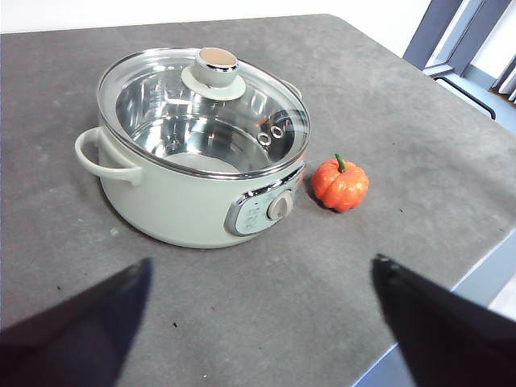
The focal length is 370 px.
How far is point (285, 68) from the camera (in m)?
0.842
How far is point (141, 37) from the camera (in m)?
0.783
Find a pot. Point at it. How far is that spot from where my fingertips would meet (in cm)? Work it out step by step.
Where the fingertips would meet: at (263, 267), depth ~ 13.3 cm
Pot: at (185, 198), depth ~ 36.3 cm
Ahead = object depth - fingertip depth = 36.3 - 13.3 = 23.0 cm
Right of the fingertips ~ -7.8 cm
Down from the fingertips ~ -2.2 cm
Total distance = sqrt(ahead**2 + right**2 + down**2) = sqrt(23.0**2 + (-7.8)**2 + (-2.2)**2) = 24.4 cm
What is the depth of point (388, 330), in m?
0.433
